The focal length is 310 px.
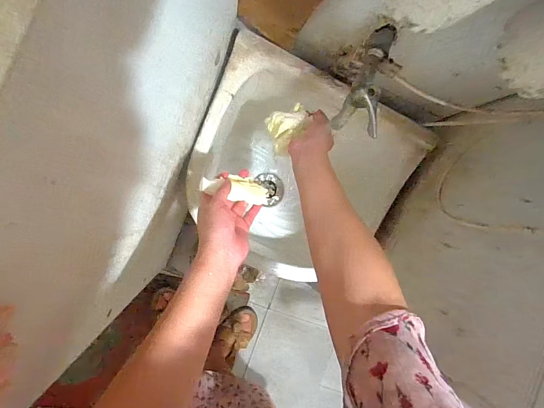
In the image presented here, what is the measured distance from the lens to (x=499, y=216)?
0.48 metres

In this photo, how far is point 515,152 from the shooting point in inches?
18.18

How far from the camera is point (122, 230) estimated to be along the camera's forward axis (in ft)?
1.23

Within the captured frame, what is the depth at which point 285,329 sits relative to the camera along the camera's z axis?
1.13 meters

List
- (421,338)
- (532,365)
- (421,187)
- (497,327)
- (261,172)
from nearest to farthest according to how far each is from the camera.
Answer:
(421,338)
(532,365)
(497,327)
(421,187)
(261,172)

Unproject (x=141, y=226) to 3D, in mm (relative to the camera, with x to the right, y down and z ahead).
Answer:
(-196, 34, 448)

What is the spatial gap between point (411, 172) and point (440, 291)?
245 mm

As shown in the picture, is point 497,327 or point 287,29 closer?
point 497,327

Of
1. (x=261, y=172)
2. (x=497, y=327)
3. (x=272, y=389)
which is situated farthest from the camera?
(x=272, y=389)

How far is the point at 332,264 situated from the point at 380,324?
87 millimetres

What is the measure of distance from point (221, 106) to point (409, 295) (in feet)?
1.57

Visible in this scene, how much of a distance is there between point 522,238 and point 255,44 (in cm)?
49.7

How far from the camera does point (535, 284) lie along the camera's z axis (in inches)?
15.24

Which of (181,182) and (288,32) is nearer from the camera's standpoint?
(288,32)

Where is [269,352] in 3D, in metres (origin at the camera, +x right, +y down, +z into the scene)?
(-0.012, 0.549, 1.144)

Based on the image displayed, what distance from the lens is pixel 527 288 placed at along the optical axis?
39.3 centimetres

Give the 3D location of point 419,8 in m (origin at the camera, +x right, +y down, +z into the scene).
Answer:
(0.118, -0.158, 0.258)

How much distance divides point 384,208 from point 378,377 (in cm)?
45.5

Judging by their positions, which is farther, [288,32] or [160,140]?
[288,32]

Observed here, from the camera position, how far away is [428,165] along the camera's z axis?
610mm

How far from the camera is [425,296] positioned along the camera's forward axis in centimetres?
51.7

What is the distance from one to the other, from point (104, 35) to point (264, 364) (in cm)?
119.0

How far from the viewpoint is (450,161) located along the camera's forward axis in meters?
0.56
